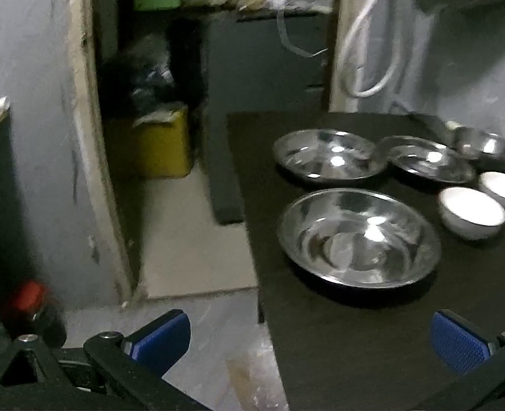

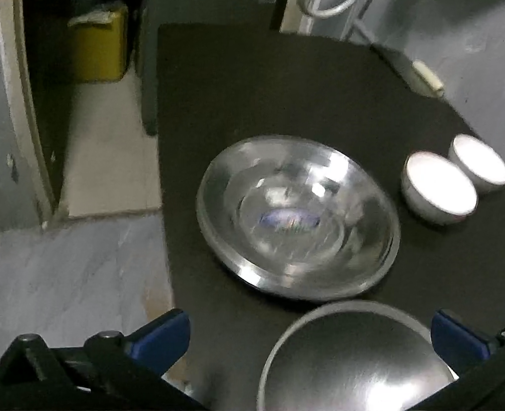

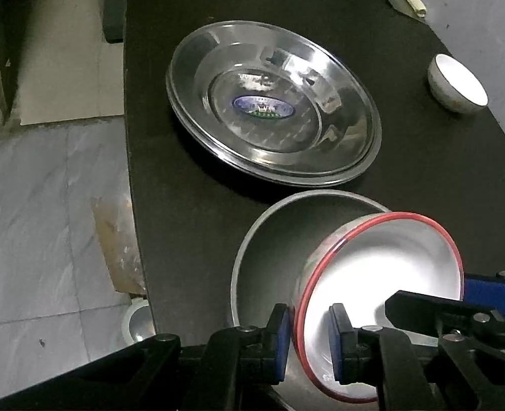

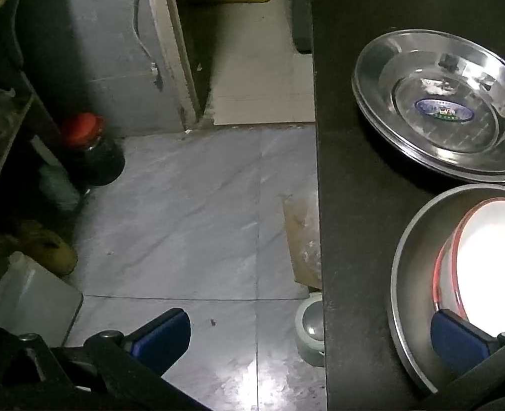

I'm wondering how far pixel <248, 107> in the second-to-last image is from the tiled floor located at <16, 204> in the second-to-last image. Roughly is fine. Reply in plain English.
About 36 inches apart.
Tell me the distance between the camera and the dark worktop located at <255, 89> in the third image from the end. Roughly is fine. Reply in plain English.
The dark worktop located at <255, 89> in the third image from the end sits about 18 inches away.
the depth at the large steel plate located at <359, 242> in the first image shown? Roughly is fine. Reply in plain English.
Maybe 15 inches.
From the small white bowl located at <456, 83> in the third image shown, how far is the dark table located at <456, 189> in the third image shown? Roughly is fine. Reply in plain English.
6 inches
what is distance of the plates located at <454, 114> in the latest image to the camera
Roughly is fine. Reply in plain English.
Close to 10 inches.
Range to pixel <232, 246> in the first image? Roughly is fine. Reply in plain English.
Its depth is about 61 inches.
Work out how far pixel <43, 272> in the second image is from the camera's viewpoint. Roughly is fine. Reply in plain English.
It's 40 inches away.
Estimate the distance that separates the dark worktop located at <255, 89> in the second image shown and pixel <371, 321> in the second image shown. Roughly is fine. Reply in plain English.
The distance is about 13 inches.
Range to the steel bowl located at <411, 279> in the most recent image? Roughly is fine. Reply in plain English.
Close to 6 inches.
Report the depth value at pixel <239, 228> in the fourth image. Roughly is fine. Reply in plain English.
Looks like 42 inches.
